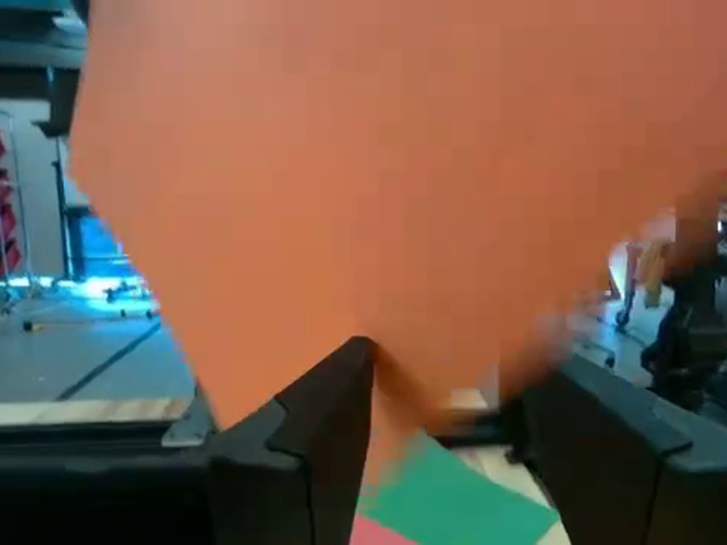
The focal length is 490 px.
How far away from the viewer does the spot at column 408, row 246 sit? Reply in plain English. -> Estimated at 104mm.
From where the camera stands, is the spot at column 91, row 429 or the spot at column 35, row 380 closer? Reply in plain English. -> Pretty sure it's the spot at column 91, row 429.
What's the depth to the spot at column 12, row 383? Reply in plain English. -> Roughly 2896mm.
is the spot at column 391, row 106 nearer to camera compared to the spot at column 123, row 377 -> Yes
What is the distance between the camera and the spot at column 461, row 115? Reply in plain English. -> Approximately 94mm.
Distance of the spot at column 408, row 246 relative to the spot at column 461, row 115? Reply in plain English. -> It's about 28mm.
